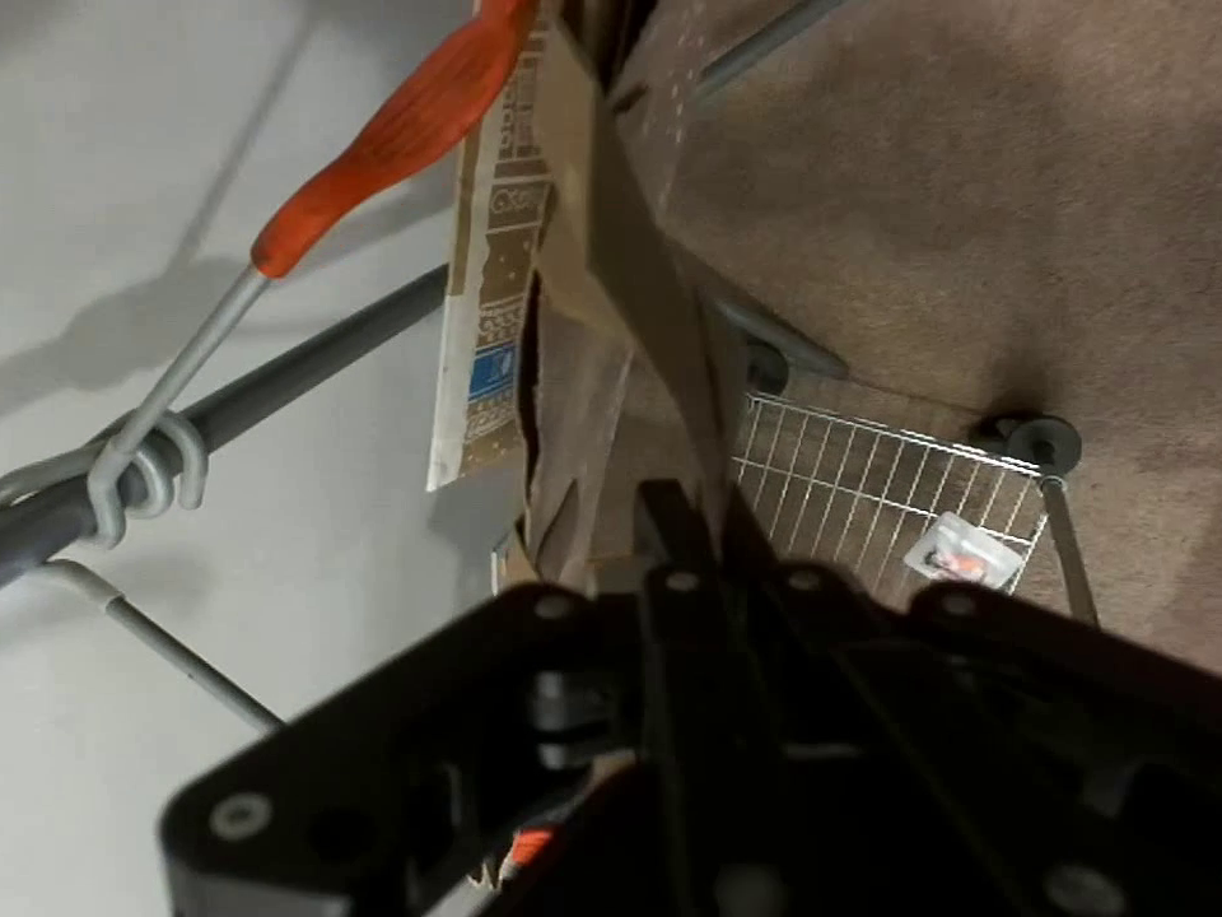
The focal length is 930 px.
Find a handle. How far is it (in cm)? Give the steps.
Pixel: (435, 106)
Opposite edges: (376, 113), (428, 166)
Size in the image = √((428 − 376)² + (166 − 113)²) = 74 px
True size ≈ 2.3 cm
Distance = focal length × true size ÷ size in the image = 930 × 2.3 ÷ 74 = 28.9 cm
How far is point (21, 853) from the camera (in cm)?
62.8
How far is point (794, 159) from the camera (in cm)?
127.4
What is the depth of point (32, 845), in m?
0.635
